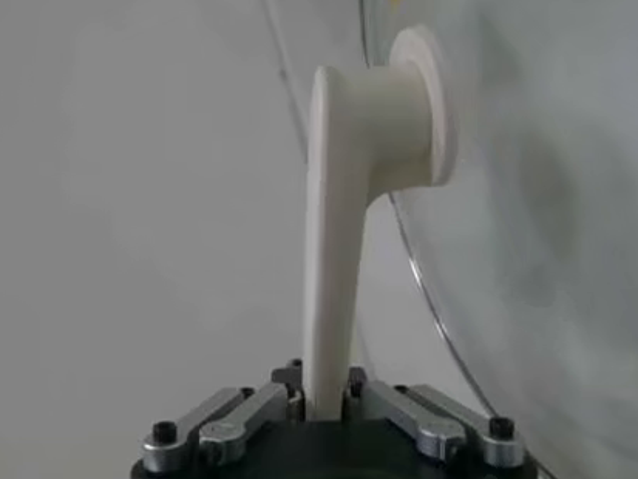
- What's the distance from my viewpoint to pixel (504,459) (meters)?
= 0.152
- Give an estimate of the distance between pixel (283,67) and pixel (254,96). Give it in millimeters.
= 43
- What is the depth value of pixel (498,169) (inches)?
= 9.0
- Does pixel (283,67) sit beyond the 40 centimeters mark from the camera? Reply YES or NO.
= YES
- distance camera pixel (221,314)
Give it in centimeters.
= 52.3
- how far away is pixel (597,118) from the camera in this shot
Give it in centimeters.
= 17.0
